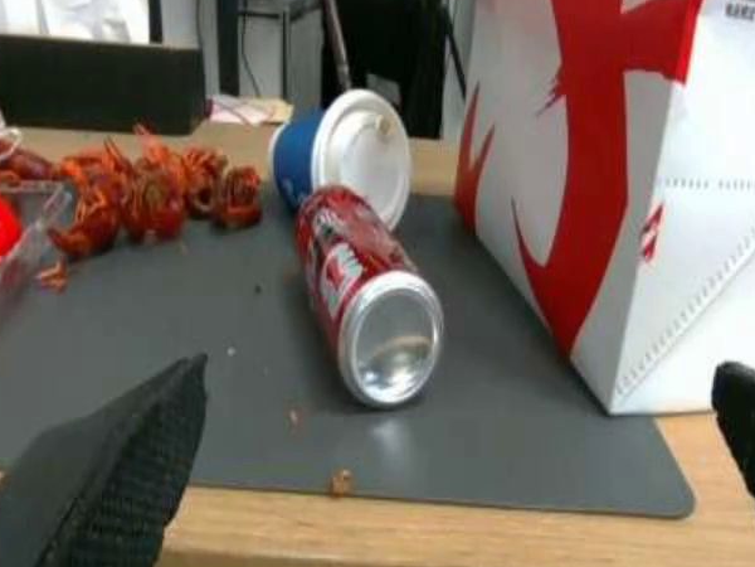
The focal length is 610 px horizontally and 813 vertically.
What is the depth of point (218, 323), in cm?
37.0
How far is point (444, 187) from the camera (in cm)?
63.8
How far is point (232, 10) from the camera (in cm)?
136.8
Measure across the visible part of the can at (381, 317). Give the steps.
True size ~ 13.3 cm
Edge pixels: (326, 187), (414, 394)
Size in the image = sqrt((414 - 326)**2 + (394 - 187)**2) = 225 px
